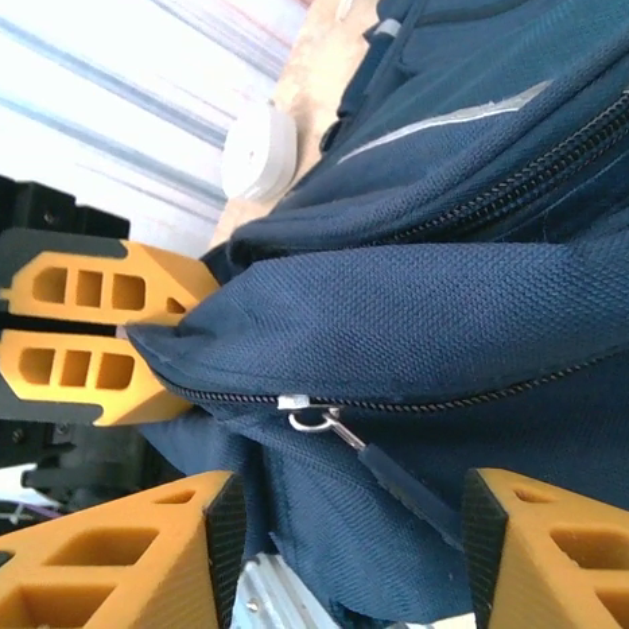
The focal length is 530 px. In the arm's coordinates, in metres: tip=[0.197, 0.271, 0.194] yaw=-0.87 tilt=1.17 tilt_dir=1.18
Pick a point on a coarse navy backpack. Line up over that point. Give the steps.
Coarse navy backpack: pixel (520, 272)
Spot straight below the gripper: (419, 502)
Gap right in the picture: about 0.035 m
Gap up in the picture: about 0.033 m
Picture right, in the arm's axes = (cos(yaw), sin(yaw)) = (cos(-0.87), sin(-0.87)) = (0.645, -0.764)
Picture up, in the arm's axes = (-sin(yaw), cos(yaw)) = (0.764, 0.645)
Move = gap right * picture right + gap up * picture up = 0.035 * (0.645, -0.764) + 0.033 * (0.764, 0.645) = (0.048, -0.005) m
New position = tip + move = (0.197, 0.271) + (0.048, -0.005) = (0.245, 0.266) m
Distance to move = sqrt(0.048^2 + (-0.005)^2) = 0.048 m
Lined up already (within 0.02 m)? 0.048 >= 0.02, so no
